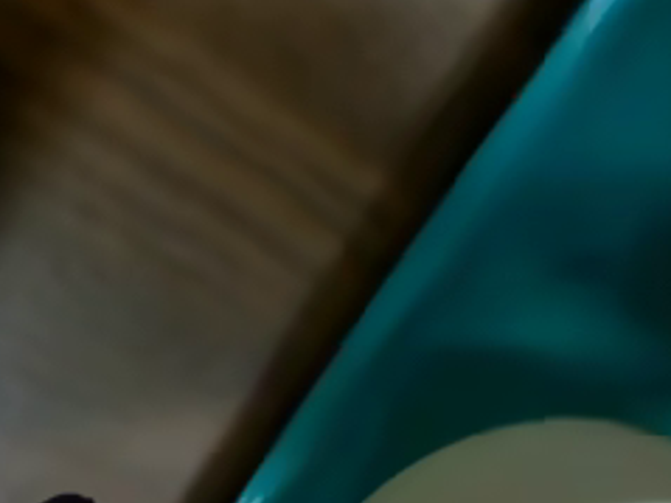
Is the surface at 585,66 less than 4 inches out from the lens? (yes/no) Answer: no
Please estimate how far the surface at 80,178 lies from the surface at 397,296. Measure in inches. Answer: 2.2 inches
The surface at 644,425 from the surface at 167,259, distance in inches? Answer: 3.8 inches
